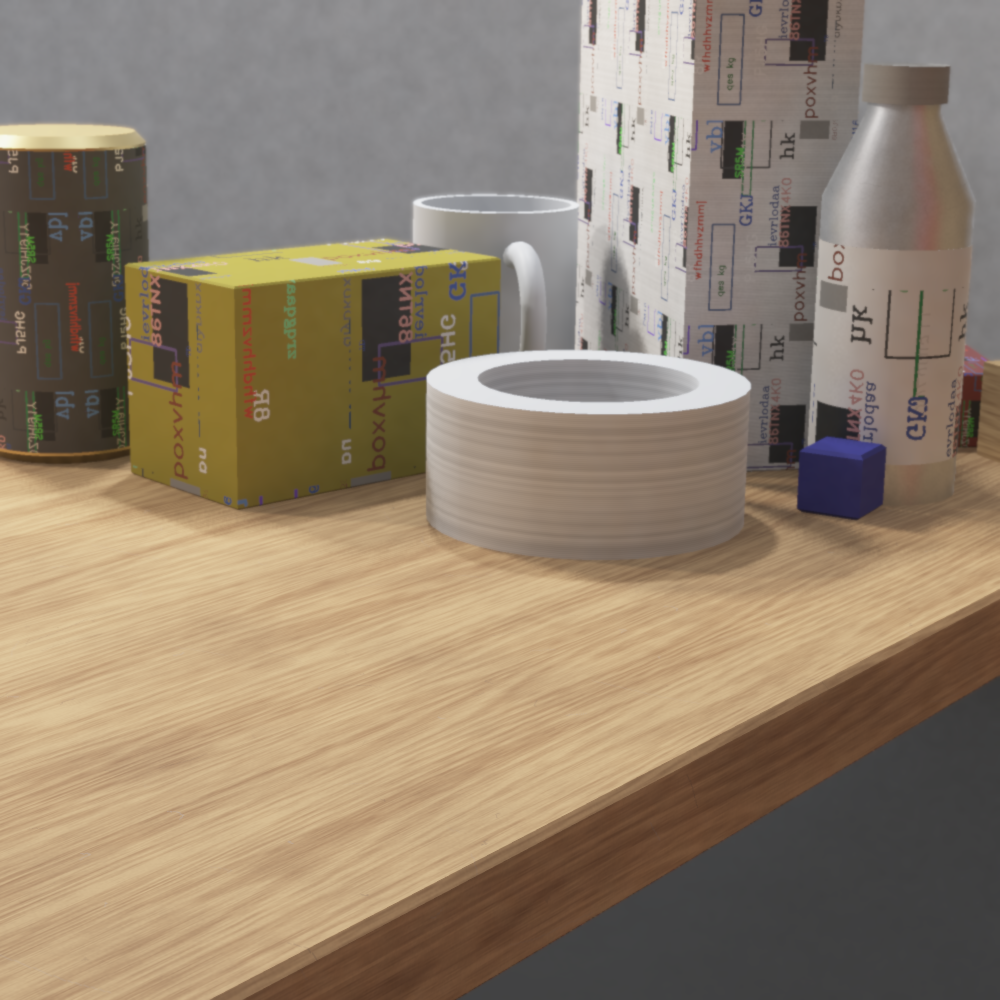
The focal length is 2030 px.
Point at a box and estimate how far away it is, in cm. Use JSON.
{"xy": [297, 364], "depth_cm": 70.8}
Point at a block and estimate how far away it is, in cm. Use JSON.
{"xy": [841, 478], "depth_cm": 70.2}
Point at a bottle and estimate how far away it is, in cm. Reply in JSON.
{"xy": [896, 285], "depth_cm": 70.5}
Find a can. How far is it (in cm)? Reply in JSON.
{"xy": [67, 288], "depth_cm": 74.5}
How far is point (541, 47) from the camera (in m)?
4.353
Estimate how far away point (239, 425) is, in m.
0.696
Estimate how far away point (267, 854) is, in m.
0.431
